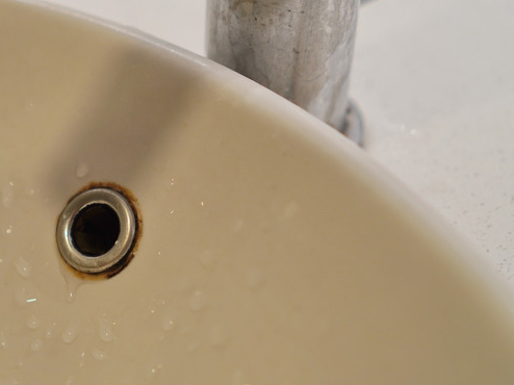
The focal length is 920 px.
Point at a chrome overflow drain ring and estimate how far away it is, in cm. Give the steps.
Position in the image: (98, 231)
Edges: (85, 273), (109, 187)
Apparent size = sqrt((109 - 85)**2 + (273 - 187)**2) = 89 px
True size ~ 3.0 cm
Depth = focal length * true size / apparent size = 920 * 3.0 / 89 = 31.0 cm
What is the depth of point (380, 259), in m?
0.256
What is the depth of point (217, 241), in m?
0.292
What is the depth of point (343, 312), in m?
0.262
